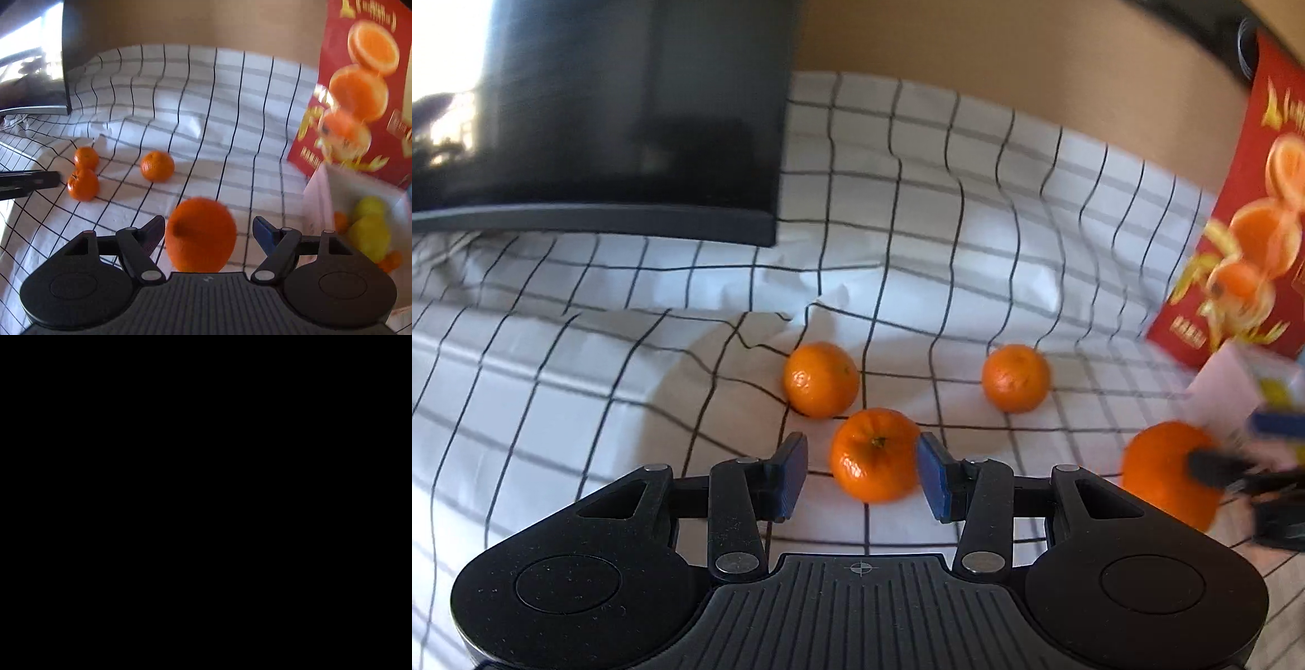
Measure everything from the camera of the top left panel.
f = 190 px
> Could you tell me how far apart the pink box @ (319, 203) and the red orange-print carton @ (361, 90) really are? Tell me briefly.
Roughly 15.9 centimeters in a straight line.
> What is the distance between the camera and the red orange-print carton @ (361, 90)? Answer in a sentence.
I'd estimate 17.0 centimeters.
> What's the range from the camera to the spot at (223, 235)? Answer in a sentence.
That's 15.8 centimeters.
> Tell me the distance from the camera to the pink box @ (319, 203). Answer in a sentence.
I'd estimate 19.9 centimeters.
> Estimate how far from the lens the spot at (179, 157) is. Answer in a sentence.
I'd say 31.0 centimeters.
> Depth of the spot at (277, 143) from the viewer? Tell me briefly.
About 31.0 centimeters.
> What's the distance from my viewpoint to the spot at (200, 188)? Tell me briefly.
About 26.9 centimeters from the camera.
